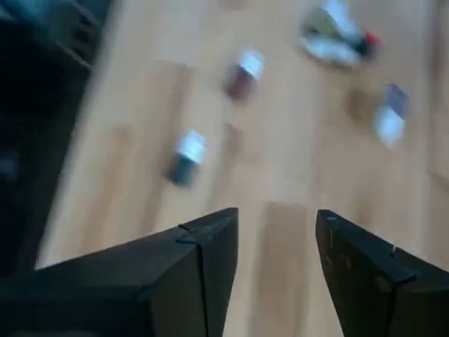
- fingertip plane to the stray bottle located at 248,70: 187 mm.
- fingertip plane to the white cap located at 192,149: 162 mm.
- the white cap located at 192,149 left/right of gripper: Left.
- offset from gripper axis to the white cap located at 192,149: 65 mm left and 21 mm down.
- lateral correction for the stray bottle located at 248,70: Left.
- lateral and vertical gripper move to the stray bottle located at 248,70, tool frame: 16 mm left and 44 mm up.
